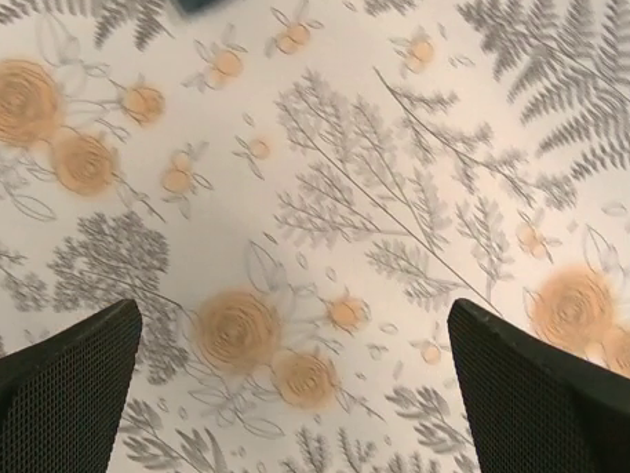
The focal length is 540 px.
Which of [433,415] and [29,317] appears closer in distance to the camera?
[29,317]

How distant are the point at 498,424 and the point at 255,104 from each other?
0.189m

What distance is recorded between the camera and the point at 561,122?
277mm

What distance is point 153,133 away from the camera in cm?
25.2

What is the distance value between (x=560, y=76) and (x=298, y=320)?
180 millimetres

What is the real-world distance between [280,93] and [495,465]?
0.193 m

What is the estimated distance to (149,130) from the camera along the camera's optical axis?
9.90 inches

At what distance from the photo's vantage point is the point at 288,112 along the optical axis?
25.9 cm

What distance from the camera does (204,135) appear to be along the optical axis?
0.836ft

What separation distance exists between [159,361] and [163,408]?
23mm

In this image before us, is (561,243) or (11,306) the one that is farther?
(561,243)

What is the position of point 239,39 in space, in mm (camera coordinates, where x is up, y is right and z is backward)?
(93, -36, -255)

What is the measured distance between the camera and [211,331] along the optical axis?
25.8cm

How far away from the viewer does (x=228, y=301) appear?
10.19 inches

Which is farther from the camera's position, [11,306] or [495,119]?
[495,119]

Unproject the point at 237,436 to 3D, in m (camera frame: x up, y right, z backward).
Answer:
(-0.098, -0.038, -0.262)

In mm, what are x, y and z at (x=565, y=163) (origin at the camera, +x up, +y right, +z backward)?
(37, 127, -278)

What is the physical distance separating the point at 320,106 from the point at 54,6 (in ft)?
0.430

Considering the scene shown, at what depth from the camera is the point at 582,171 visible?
279 mm

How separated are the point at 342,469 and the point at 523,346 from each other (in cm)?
18.9

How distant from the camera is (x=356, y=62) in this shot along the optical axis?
0.861ft
